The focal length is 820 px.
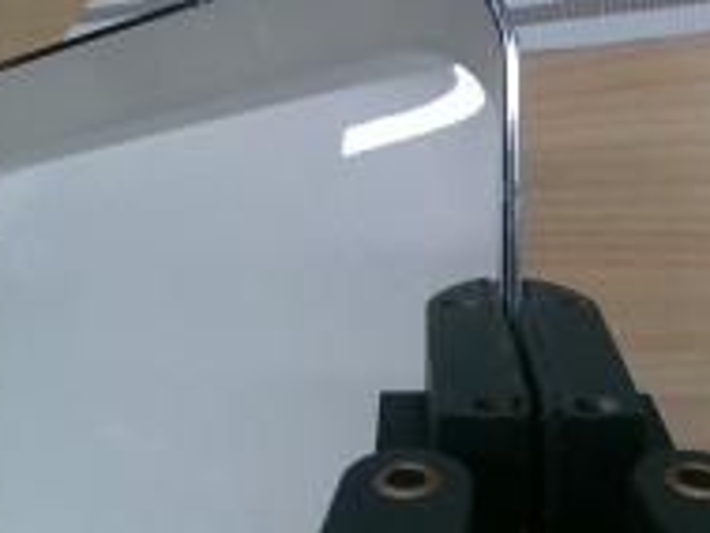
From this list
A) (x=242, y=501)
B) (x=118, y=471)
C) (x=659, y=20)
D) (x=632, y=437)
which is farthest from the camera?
(x=659, y=20)

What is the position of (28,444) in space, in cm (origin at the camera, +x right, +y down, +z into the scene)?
(-6.7, 3.7, 17.4)

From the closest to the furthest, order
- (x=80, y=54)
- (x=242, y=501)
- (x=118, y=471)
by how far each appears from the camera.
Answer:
(x=242, y=501), (x=118, y=471), (x=80, y=54)

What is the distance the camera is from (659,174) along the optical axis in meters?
0.199

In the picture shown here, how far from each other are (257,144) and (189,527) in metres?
0.081

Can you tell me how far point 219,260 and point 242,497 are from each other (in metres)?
0.053

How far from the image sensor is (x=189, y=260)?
17.8 cm

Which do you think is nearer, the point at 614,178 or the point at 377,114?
the point at 377,114

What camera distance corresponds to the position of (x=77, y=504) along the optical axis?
162 millimetres

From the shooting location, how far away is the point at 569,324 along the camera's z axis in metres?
0.090

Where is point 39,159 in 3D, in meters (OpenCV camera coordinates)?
(-0.075, -0.025, 0.205)

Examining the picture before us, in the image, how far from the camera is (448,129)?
0.515 ft

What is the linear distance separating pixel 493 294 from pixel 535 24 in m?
0.182

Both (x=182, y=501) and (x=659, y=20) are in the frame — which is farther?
(x=659, y=20)

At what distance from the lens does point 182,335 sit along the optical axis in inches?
6.74

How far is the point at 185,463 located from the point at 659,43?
17.4 cm

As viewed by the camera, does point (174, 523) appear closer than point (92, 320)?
Yes

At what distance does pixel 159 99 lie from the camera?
19.3 cm

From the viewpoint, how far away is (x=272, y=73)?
0.593ft

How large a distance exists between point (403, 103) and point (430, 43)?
0.51 inches

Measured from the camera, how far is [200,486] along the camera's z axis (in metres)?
0.149

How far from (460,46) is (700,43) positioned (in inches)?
4.11

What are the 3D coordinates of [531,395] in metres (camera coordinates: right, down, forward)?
(0.018, 0.013, 0.082)
